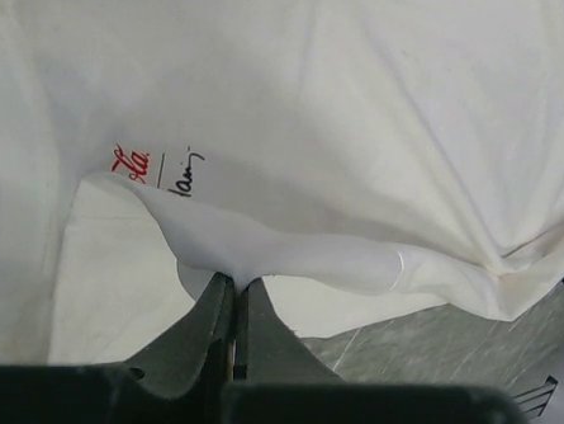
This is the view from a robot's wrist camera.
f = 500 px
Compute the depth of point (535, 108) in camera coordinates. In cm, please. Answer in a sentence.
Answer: The camera sees point (535, 108) at a depth of 45.2 centimeters.
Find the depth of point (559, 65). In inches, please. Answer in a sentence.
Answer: Point (559, 65) lies at roughly 17.5 inches from the camera.
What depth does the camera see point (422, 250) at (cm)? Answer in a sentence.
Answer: From the viewpoint of this photo, point (422, 250) is 43.4 centimeters away.
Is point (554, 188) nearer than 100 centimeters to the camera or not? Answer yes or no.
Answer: Yes
